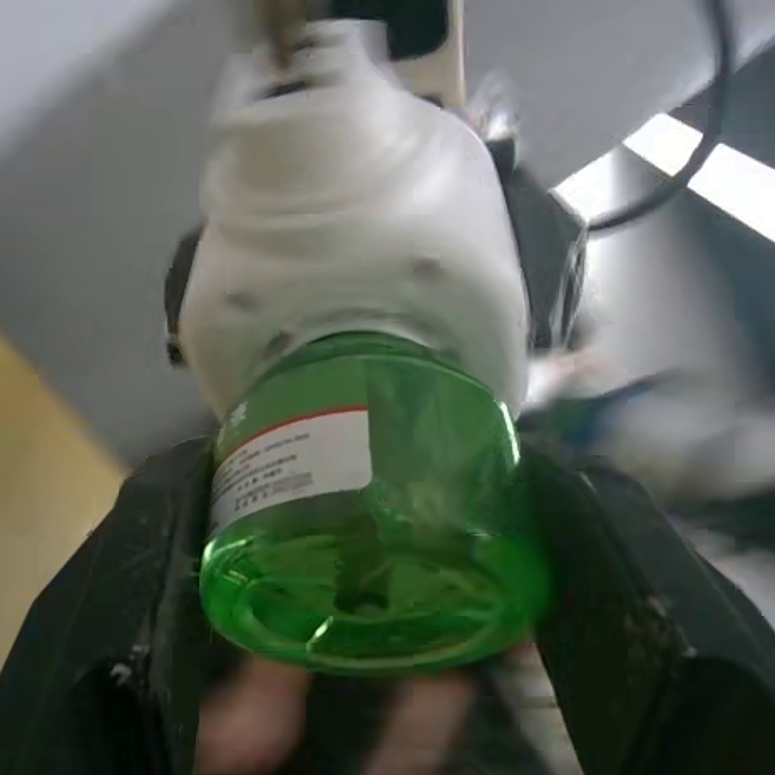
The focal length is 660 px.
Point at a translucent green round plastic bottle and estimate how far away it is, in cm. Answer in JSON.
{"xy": [375, 551], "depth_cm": 7.0}
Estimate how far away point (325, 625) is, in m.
0.08
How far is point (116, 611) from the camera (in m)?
0.06
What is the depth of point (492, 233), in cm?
9.7
